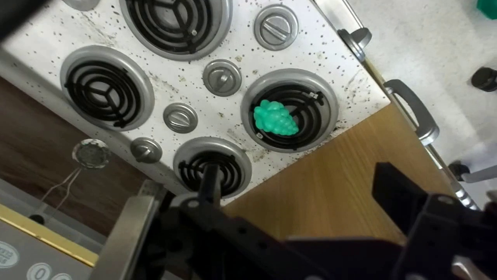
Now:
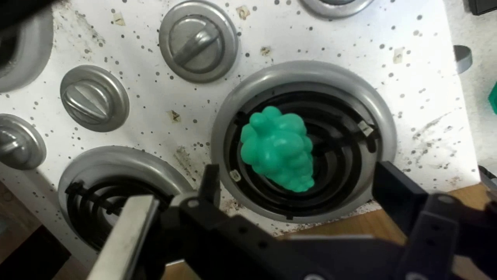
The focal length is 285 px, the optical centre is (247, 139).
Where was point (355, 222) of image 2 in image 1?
[330, 142]
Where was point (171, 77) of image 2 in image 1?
[214, 97]
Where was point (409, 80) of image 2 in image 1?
[329, 64]
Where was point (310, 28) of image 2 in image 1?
[272, 56]
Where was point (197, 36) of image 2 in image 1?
[221, 78]
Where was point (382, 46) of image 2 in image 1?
[309, 53]
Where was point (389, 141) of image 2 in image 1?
[330, 97]
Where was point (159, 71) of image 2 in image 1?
[207, 96]
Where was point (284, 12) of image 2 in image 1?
[257, 53]
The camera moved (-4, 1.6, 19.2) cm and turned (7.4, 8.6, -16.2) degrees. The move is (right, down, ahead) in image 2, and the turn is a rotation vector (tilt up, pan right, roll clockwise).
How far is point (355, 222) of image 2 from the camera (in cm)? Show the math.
Same point in image 1: (330, 142)
Lens distortion: small
Without the rotation = (330, 142) rotated by (-7.4, -8.6, 16.2) degrees = (277, 195)
Disparity in x = 277 - 355 = -78 px
Pixels from centre = 277 - 247 = 30 px
Depth = (focal length * move right - pixels from centre * move ahead) / disparity = (285 * (-4) - 30 * 19.2) / (-78) = (-1140 - 576) / (-78) = -1716 / (-78) = 22.0 cm
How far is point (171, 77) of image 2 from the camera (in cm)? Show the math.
Same point in image 1: (214, 97)
Lens distortion: small
Without the rotation = (214, 97) rotated by (-7.4, -8.6, 16.2) degrees = (179, 119)
Disparity in y = 119 - 77 = 42 px
Pixels from centre = 119 - 139 = -20 px
Depth = (focal length * move down - pixels from centre * move ahead) / disparity = (285 * 1.6 - (-20) * 19.2) / 42 = (456 - (-384)) / 42 = 840 / 42 = 20.0 cm
